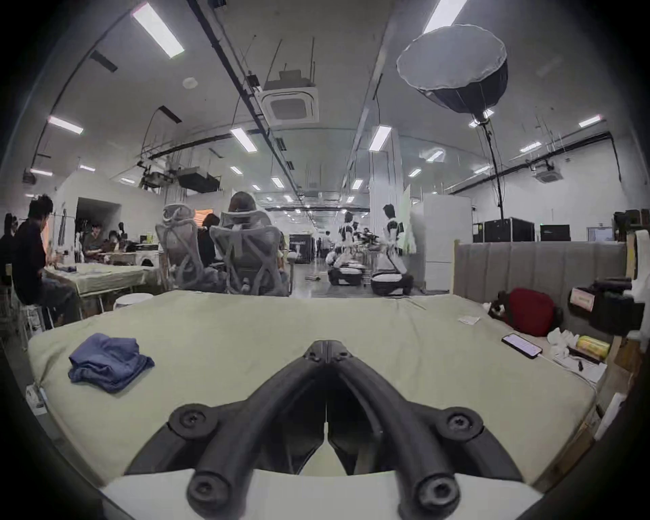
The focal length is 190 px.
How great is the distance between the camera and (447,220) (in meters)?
2.906

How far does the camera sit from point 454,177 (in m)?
6.171

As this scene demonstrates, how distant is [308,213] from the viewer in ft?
24.693

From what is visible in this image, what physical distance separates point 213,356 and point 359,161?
7416mm

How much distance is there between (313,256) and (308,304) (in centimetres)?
620.0

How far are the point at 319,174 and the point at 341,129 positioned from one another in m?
2.409

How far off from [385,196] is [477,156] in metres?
4.920

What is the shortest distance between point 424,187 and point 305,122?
510.4 cm

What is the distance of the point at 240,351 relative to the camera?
0.481 m

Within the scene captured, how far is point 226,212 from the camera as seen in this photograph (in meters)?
1.171

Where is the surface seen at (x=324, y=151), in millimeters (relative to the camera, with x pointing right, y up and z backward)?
(-35, 4064, -6465)

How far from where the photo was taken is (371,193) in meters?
5.905

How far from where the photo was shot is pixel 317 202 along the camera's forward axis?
796.4 cm

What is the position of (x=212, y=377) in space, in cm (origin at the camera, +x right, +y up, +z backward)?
(-26.1, -27.0, -34.2)

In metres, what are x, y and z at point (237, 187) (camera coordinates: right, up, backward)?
(-3.464, 2.865, -6.707)

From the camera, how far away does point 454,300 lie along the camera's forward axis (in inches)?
38.28

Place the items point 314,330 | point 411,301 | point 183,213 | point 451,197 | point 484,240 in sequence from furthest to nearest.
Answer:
point 484,240, point 451,197, point 183,213, point 411,301, point 314,330

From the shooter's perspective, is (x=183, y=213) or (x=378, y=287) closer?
(x=183, y=213)

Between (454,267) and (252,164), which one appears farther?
(252,164)

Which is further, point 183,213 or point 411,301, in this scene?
point 183,213

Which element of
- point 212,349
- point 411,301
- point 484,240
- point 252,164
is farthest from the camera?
point 252,164

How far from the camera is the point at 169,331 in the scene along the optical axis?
1.687 ft

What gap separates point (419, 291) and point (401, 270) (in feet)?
1.917
